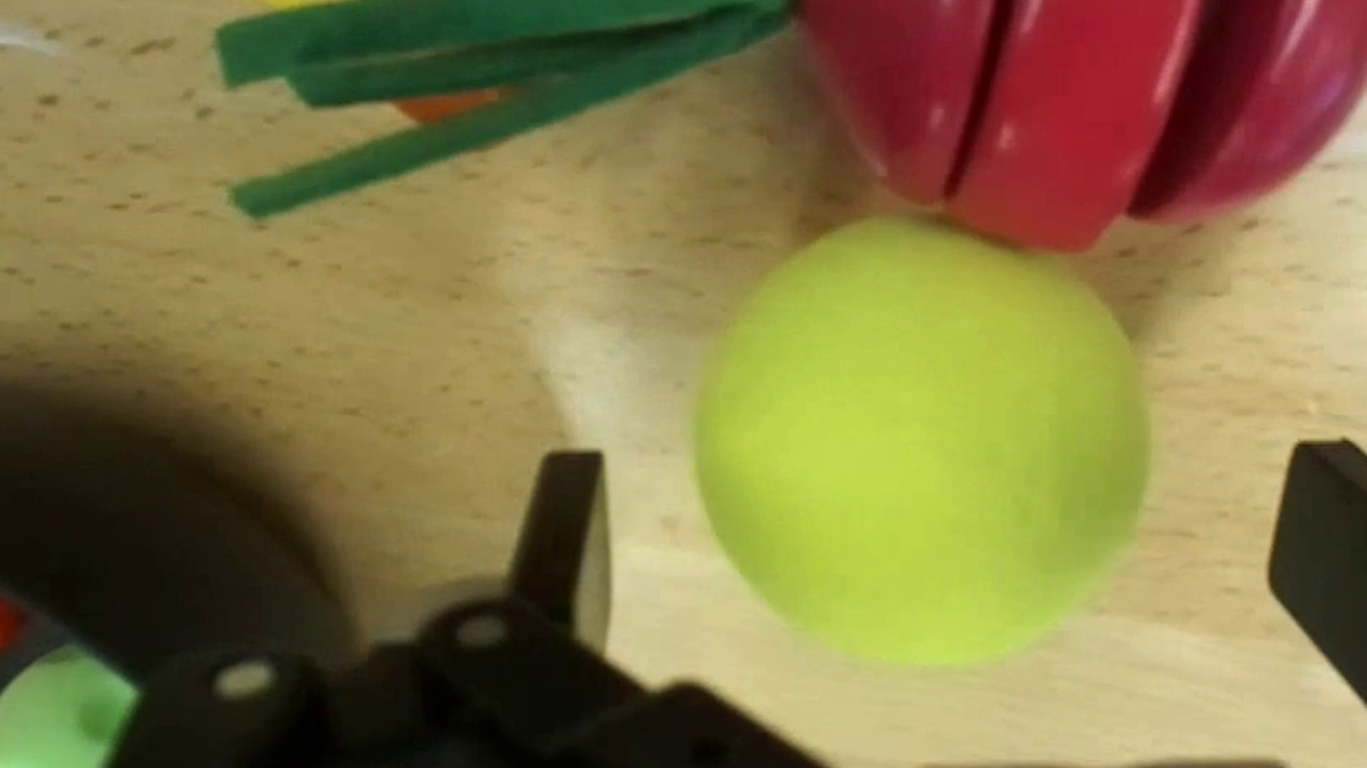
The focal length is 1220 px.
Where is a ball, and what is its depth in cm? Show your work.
Position in the image: (924, 410)
Opposite edges: (708, 380), (1136, 515)
Size in the image = √((1136 - 708)² + (515 - 380)²) = 449 px
Physical size ≈ 5.6 cm
Distance = focal length · physical size / size in the image = 1220 · 5.6 / 449 = 15.2 cm
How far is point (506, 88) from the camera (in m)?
0.134
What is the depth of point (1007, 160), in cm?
12.6
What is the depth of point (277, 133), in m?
0.184
